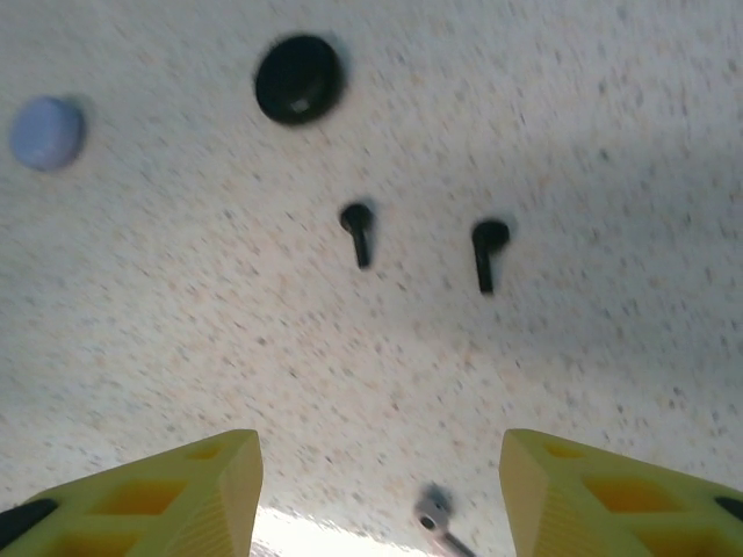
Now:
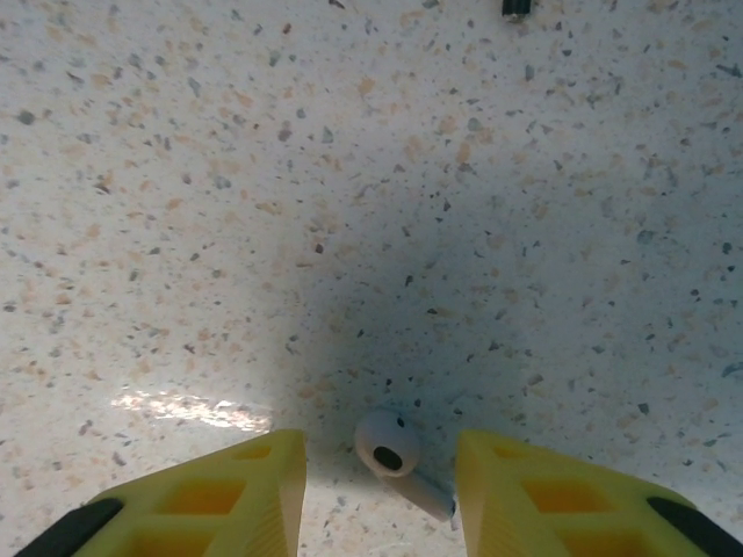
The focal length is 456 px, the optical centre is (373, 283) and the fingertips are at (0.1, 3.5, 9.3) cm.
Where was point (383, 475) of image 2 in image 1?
[427, 535]
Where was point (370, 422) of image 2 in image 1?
[420, 504]
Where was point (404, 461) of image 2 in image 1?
[436, 525]
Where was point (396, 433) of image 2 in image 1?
[433, 510]
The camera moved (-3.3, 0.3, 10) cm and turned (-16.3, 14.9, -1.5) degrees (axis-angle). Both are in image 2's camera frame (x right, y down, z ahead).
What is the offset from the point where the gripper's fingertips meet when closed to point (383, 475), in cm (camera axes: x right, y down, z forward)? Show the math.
Same point in image 1: (427, 535)
Lens distortion: small
With the camera's turn undone = (427, 535) rotated by (16.3, -14.9, 1.5) degrees = (303, 385)
Disparity in y = 385 − 475 = -90 px
Pixels from centre = 385 − 283 = 102 px
Depth = (focal length × move down − pixels from centre × move ahead) ÷ disparity = (456 × 0.3 − 102 × 10) ÷ (-90) = (136.8 − 1020) ÷ (-90) = -883.2 ÷ (-90) = 9.8 cm
Right of the camera = (x − centre x) × depth ÷ focal length = (383 − 373) × 9.8 ÷ 456 = 0.2 cm
Down from the camera = (y − centre y) × depth ÷ focal length = (475 − 283) × 9.8 ÷ 456 = 4.1 cm
From the fingertips = (right, down, depth) − fingertips = (0.2, 4.1, 9.8) − (0.1, 3.5, 9.3) = (0.1, 0.6, 0.5) cm
Between the fingers? yes
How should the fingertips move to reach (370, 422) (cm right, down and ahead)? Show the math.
Same point in image 1: (420, 504)
Lens distortion: small
With the camera's turn undone = (420, 504) rotated by (16.3, -14.9, 1.5) degrees = (297, 360)
Disparity in x = 297 − 370 = -73 px
Pixels from centre = 297 − 373 = -76 px
Depth = (focal length × move right − pixels from centre × move ahead) ÷ disparity = (456 × (-3.3) − (-76) × 10) ÷ (-73) = (-1504.8 − (-760)) ÷ (-73) = -744.8 ÷ (-73) = 10.2 cm
Right of the camera = (x − centre x) × depth ÷ focal length = (370 − 373) × 10.2 ÷ 456 = -0.1 cm
Down from the camera = (y − centre y) × depth ÷ focal length = (422 − 283) × 10.2 ÷ 456 = 3.1 cm
From the fingertips = (right, down, depth) − fingertips = (-0.1, 3.1, 10.2) − (0.1, 3.5, 9.3) = (-0.2, -0.4, 0.9) cm
Between the fingers? maybe
